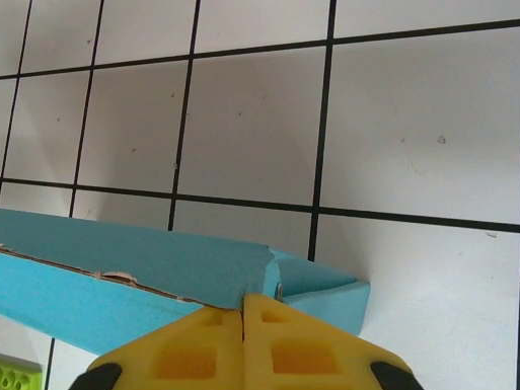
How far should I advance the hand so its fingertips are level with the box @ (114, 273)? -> About 2.0 centimetres
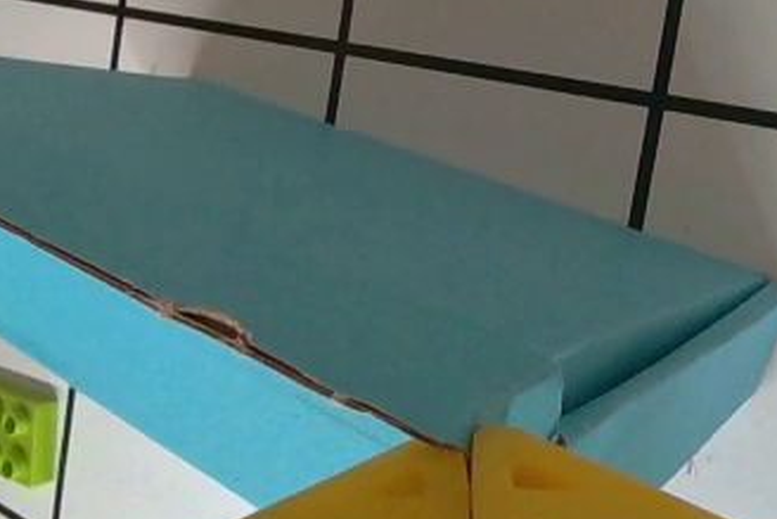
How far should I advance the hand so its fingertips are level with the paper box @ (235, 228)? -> About 5.3 centimetres
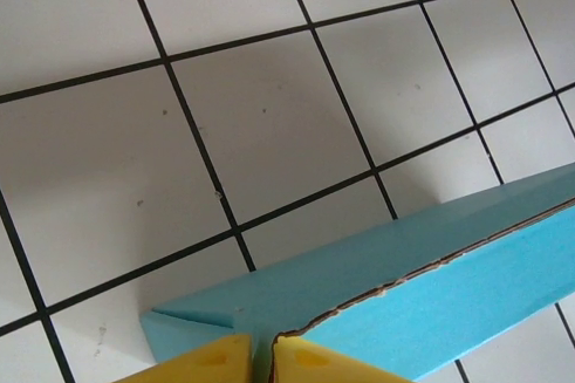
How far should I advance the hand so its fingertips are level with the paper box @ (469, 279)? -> About 3.4 centimetres
